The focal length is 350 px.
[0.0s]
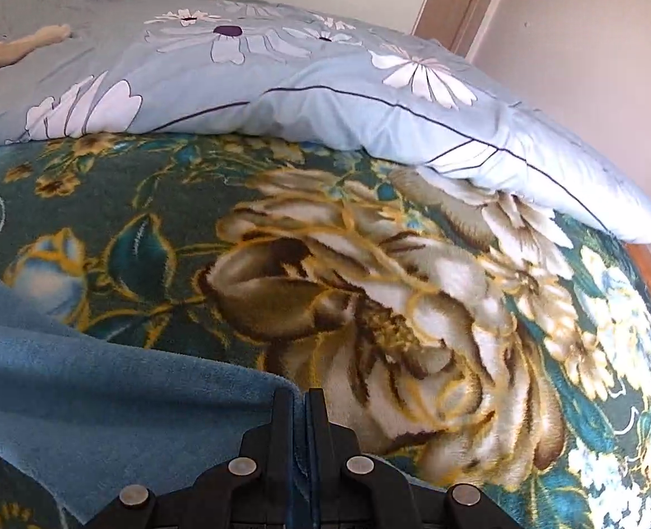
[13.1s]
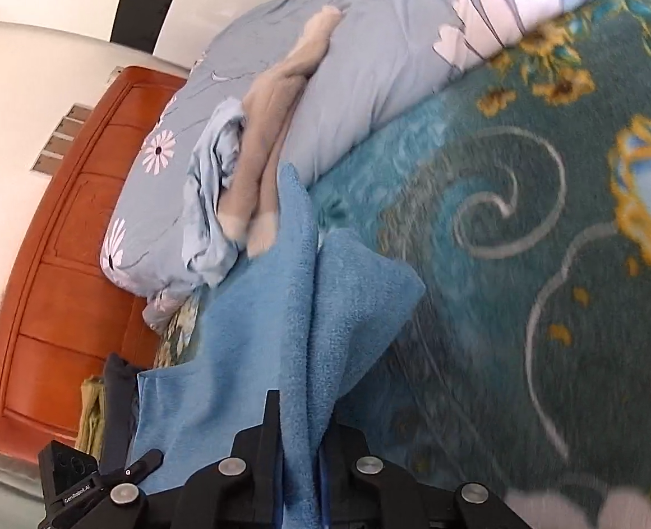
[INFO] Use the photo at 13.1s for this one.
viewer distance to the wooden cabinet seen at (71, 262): 93.2 centimeters
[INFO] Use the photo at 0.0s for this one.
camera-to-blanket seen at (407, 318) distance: 16.9 centimeters
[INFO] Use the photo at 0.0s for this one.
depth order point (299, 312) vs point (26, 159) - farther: point (26, 159)
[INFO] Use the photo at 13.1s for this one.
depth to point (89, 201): 101.9 centimeters
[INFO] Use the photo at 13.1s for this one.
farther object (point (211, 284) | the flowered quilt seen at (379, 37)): point (211, 284)
